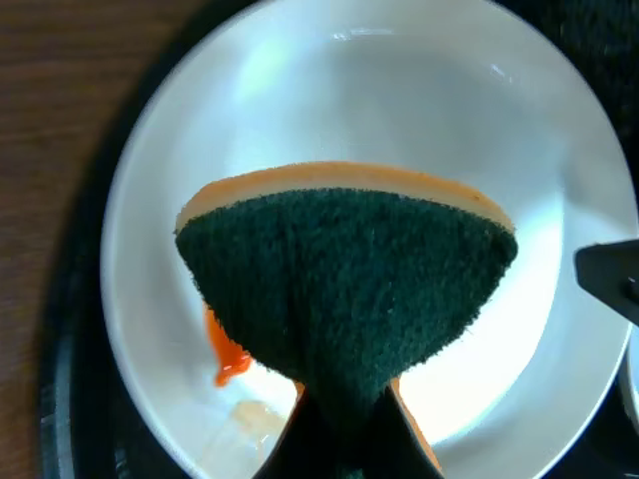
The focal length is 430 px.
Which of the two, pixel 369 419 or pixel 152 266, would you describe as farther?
pixel 152 266

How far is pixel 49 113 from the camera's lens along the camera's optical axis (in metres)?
0.150

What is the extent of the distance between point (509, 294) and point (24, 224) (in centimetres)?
17.7

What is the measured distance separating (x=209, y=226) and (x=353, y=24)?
0.108 m

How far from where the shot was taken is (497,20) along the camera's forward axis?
0.502 ft

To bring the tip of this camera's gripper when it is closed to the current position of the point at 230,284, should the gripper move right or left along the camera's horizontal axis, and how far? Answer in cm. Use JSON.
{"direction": "left", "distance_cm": 2.3}

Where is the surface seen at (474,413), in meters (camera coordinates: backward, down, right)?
(-0.166, 0.069, 0.062)

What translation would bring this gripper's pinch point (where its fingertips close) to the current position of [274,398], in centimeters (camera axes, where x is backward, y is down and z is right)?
(-6.1, 2.3, -2.2)

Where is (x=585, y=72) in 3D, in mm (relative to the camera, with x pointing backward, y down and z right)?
(-175, -72, 114)

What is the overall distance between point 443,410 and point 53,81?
0.182m

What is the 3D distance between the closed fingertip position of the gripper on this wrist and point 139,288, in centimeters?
7.8

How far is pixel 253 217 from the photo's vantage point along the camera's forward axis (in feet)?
0.250

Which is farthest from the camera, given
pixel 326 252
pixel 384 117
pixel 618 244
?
pixel 384 117

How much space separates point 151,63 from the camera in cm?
15.3

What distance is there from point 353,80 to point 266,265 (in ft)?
0.345

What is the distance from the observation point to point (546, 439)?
155mm

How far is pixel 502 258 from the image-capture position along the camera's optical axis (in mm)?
79

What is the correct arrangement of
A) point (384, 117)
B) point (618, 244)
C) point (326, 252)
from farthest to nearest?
point (384, 117) → point (618, 244) → point (326, 252)

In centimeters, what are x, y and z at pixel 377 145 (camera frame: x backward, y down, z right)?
(-16.1, -3.5, 2.2)

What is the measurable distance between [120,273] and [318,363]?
82 mm

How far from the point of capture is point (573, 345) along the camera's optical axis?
16.5 centimetres

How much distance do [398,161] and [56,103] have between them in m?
0.119

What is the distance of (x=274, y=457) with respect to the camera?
2.41 inches

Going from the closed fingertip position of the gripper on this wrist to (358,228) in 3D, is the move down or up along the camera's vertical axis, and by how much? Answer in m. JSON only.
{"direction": "up", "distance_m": 0.036}

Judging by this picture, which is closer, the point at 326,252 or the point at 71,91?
the point at 326,252

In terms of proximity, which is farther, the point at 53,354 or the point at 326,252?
the point at 53,354

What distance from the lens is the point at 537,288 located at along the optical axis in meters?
0.171
